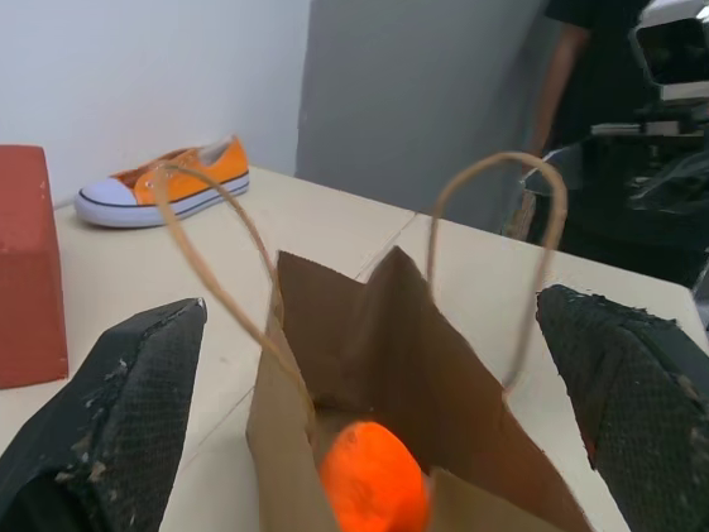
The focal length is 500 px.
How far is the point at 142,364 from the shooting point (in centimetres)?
7.0

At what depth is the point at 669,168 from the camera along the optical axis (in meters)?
0.281

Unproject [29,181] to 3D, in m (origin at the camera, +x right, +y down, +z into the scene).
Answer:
(-0.277, -0.072, 0.420)

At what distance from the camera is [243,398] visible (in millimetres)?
389

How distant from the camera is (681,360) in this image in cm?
6.9

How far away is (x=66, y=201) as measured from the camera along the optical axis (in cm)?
64.0

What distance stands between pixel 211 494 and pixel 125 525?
28.0cm

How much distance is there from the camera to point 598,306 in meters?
0.087

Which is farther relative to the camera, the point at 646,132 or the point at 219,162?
the point at 219,162

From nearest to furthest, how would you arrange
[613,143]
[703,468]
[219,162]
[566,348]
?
[703,468], [566,348], [613,143], [219,162]

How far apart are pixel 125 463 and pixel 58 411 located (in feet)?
0.035

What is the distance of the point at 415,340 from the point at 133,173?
18.40 inches

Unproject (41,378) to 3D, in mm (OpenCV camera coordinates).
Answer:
(-237, 86, 370)

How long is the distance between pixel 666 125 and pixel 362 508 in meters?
0.259

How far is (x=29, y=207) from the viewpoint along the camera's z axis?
375 millimetres

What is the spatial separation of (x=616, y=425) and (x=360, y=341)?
27.2 cm

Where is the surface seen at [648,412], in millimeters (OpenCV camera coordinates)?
(41, 21, 71)

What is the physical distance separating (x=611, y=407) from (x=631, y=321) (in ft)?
0.046

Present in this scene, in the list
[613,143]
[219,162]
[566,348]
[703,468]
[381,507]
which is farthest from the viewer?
[219,162]

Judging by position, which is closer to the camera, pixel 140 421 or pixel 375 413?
pixel 140 421

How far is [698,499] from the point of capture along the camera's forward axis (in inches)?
2.47

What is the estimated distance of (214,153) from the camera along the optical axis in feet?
2.426

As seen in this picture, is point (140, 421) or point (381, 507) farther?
point (381, 507)
